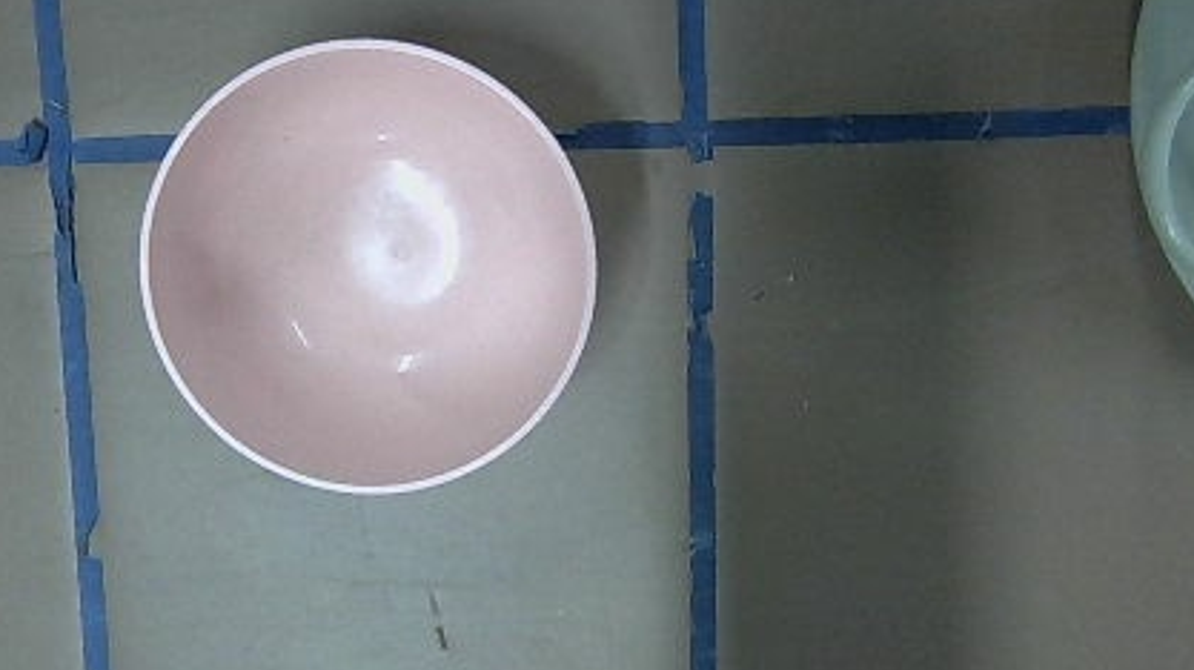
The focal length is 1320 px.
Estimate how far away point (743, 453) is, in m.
0.50
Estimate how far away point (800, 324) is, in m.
0.49
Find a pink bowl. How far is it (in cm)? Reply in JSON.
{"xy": [367, 230], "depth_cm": 48.7}
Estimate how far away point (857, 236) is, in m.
0.49
